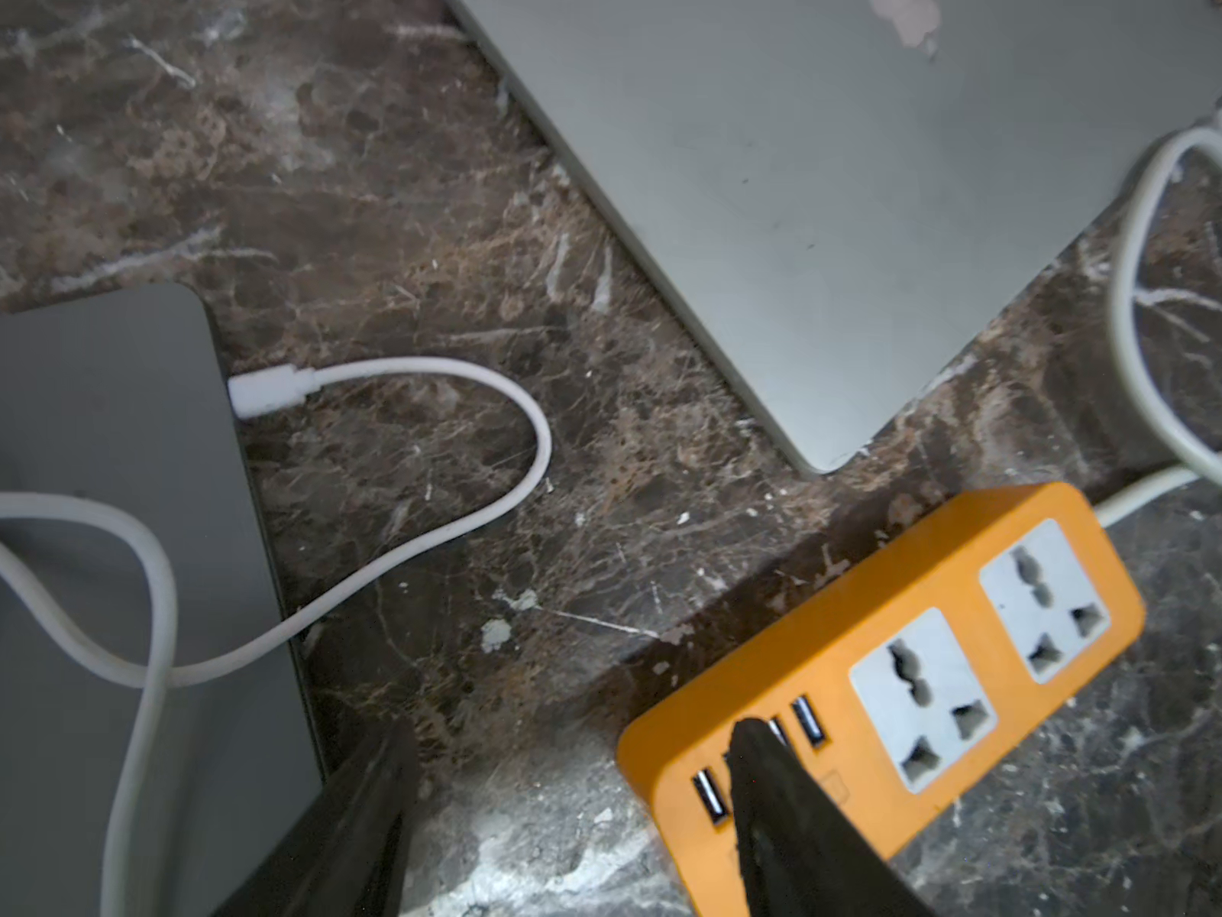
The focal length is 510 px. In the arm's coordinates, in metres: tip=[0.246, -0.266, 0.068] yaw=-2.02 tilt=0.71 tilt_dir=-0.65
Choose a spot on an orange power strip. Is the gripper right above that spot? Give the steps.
Orange power strip: pixel (913, 659)
Going straight down, the gripper lands at: (534, 687)
Error right in the image ≈ 0.100 m
Error up in the image ≈ 0.008 m
Image right, in the arm's axes = (cos(yaw), sin(yaw)) = (cos(-2.02), sin(-2.02)) = (-0.434, -0.901)
Image up, in the arm's axes = (-sin(yaw), cos(yaw)) = (0.901, -0.434)
Move = error right × image right + error up × image up = 0.100 × (-0.434, -0.901) + 0.008 × (0.901, -0.434) = (-0.036, -0.094) m
New position = tip + move = (0.246, -0.266) + (-0.036, -0.094) = (0.210, -0.360) m
Distance to move = √((-0.036)² + (-0.094)²) = 0.101 m
Lined up (within 0.02 m)? 0.101 ≥ 0.02, so no
